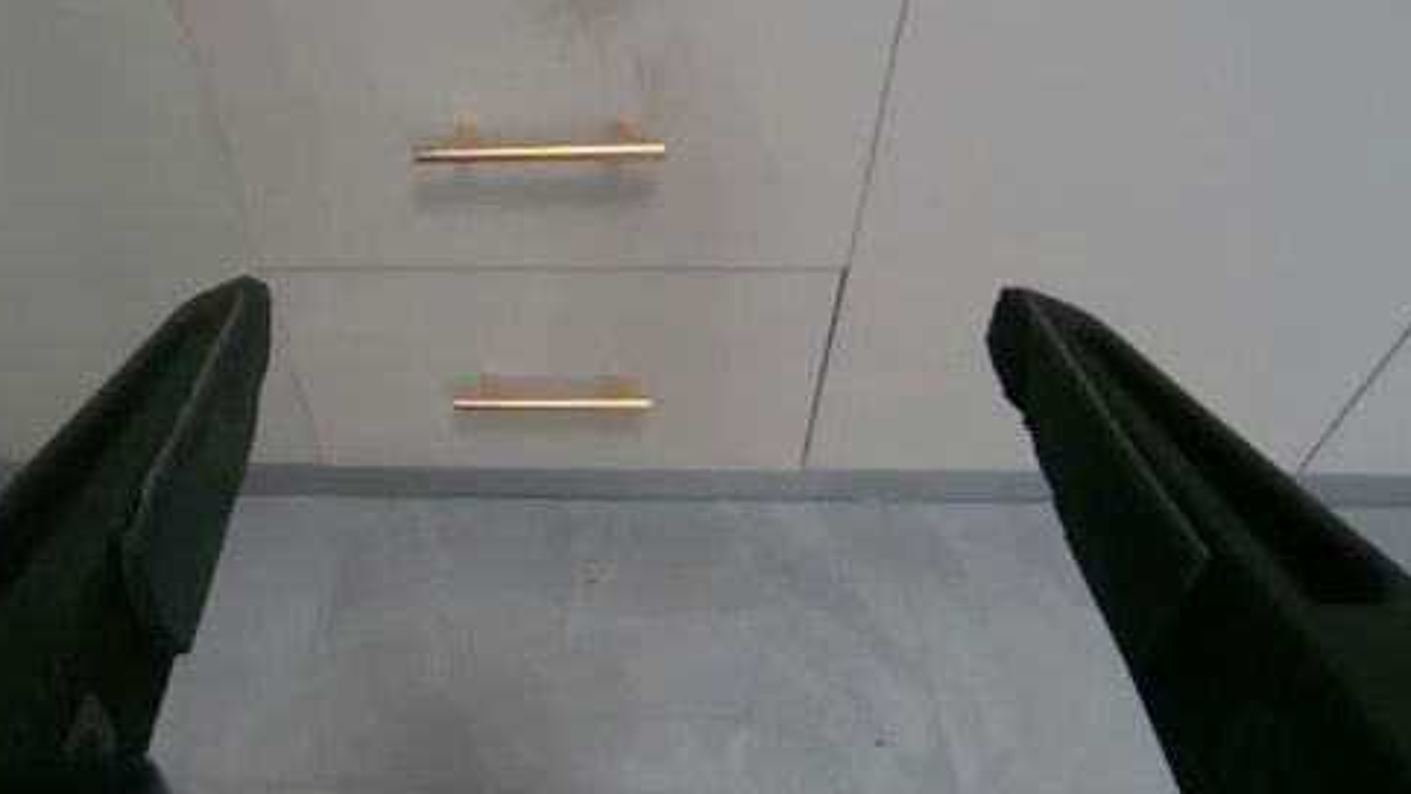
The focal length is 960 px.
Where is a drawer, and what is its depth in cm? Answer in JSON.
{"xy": [718, 45], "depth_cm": 55.5}
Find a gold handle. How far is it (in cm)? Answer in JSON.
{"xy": [624, 147], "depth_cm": 58.5}
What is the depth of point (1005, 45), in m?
0.555
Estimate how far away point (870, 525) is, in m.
0.855
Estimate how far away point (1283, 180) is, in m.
0.618
